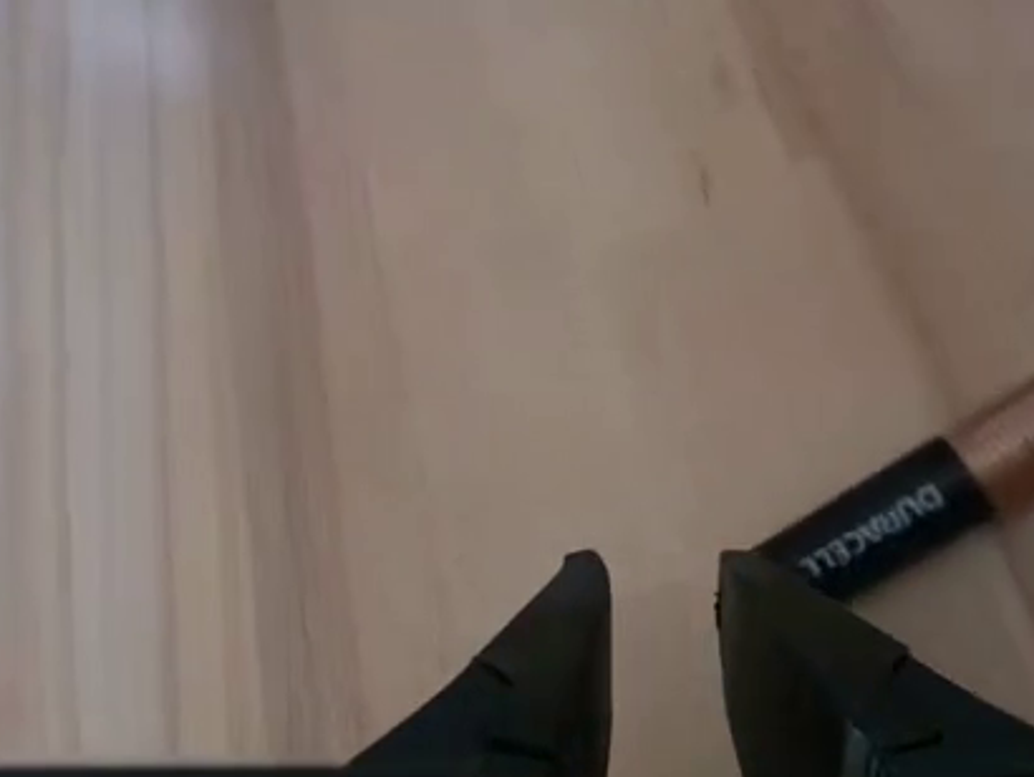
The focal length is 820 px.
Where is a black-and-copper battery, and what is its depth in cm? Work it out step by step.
Location: (1020, 445)
Edge pixels: (906, 454), (955, 536)
Apparent span = √((955 - 906)² + (536 - 454)²) = 96 px
Real span ≈ 1.4 cm
Distance from the camera = focal length · real span / apparent span = 820 · 1.4 / 96 = 12.0 cm
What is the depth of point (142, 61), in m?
0.250
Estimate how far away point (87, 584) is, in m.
0.195
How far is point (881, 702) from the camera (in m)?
0.065
